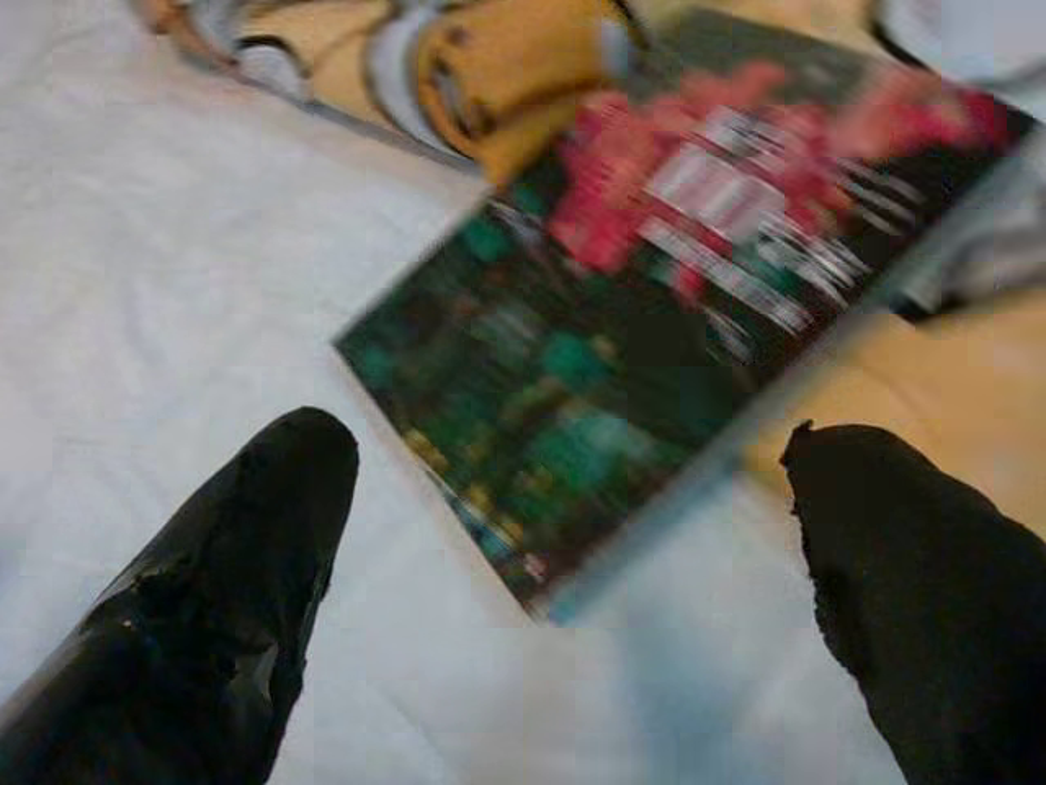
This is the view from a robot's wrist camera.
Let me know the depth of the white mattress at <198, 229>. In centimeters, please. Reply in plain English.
Seen from the camera, the white mattress at <198, 229> lies at a depth of 33.7 cm.
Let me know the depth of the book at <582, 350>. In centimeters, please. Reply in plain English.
Seen from the camera, the book at <582, 350> lies at a depth of 21.5 cm.
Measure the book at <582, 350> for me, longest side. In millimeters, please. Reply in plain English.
The longest measurement of the book at <582, 350> is around 204 mm.
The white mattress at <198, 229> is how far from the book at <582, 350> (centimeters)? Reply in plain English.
distance from the book at <582, 350> to the white mattress at <198, 229> is roughly 23.4 cm
